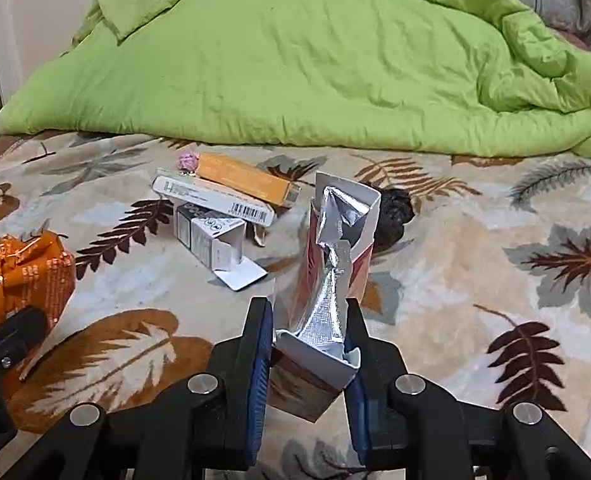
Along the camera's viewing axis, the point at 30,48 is 91.6 cm out.
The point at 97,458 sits 5.7 cm from the camera.
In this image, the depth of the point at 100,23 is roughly 63.6 cm.
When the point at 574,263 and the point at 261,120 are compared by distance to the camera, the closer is the point at 574,263.
